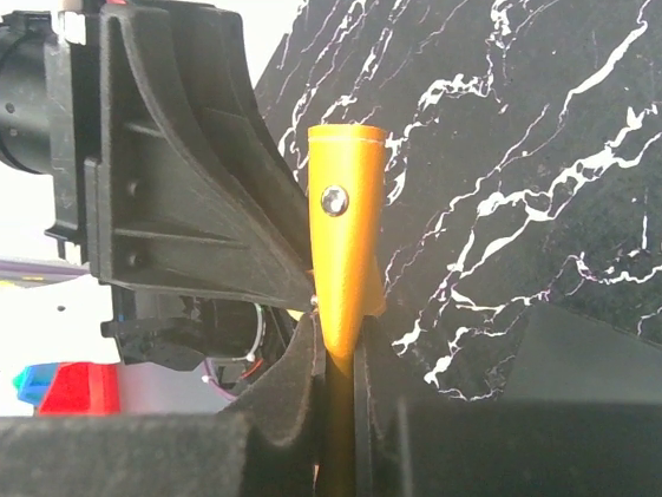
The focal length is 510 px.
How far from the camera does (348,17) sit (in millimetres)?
483

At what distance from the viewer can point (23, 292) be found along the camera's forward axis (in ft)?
1.34

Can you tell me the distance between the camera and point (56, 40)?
0.566 feet

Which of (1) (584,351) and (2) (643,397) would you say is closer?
(2) (643,397)

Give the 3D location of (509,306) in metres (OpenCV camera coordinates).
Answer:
(0.110, 0.036, 0.309)

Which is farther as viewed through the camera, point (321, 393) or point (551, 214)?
point (551, 214)

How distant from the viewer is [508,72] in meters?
0.33

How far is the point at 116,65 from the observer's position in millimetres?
167

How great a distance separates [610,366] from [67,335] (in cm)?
37.7

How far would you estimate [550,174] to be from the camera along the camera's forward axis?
301 millimetres

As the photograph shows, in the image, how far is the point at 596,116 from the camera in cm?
28.4

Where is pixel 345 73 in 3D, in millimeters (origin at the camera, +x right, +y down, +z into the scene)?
(14, -161, 475)

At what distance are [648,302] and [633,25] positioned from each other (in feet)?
0.50

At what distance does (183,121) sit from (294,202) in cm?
6.1

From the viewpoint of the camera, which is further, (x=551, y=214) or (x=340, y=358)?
(x=551, y=214)

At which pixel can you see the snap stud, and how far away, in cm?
(332, 201), 10.6 cm

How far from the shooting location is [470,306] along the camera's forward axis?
1.087 ft

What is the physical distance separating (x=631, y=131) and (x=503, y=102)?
0.292 ft
